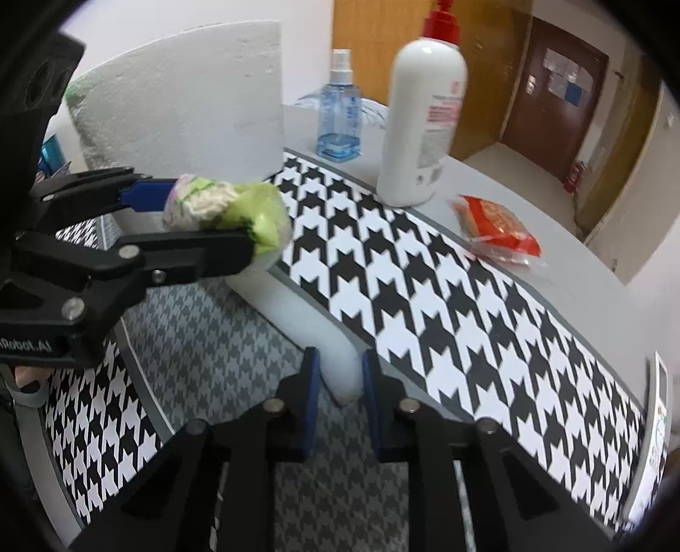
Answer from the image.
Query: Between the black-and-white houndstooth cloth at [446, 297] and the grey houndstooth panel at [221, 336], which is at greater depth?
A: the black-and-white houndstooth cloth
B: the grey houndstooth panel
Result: A: the black-and-white houndstooth cloth
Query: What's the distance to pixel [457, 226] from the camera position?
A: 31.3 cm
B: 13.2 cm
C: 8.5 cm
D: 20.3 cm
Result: D: 20.3 cm
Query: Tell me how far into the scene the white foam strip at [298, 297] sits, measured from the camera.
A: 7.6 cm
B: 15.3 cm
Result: B: 15.3 cm
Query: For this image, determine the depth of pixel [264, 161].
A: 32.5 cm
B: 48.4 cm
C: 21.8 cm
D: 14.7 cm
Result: C: 21.8 cm
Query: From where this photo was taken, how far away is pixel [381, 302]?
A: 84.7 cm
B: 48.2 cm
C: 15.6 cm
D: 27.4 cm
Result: C: 15.6 cm
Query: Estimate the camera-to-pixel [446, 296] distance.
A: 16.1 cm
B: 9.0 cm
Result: A: 16.1 cm
